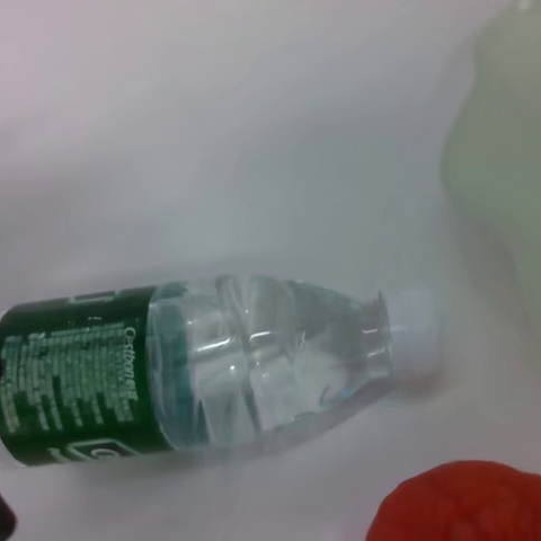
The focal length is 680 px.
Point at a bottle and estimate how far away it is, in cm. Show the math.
Pixel: (224, 361)
Edge pixels: (1, 381), (438, 344)
Size in pixels = √((438 - 1)² + (381 - 344)²) = 439 px
Actual size ≈ 14.5 cm
Distance from the camera = focal length × actual size / size in pixels = 680 × 14.5 / 439 = 22.5 cm
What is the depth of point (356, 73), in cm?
34.2
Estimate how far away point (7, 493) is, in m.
0.262
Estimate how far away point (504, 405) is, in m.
0.251
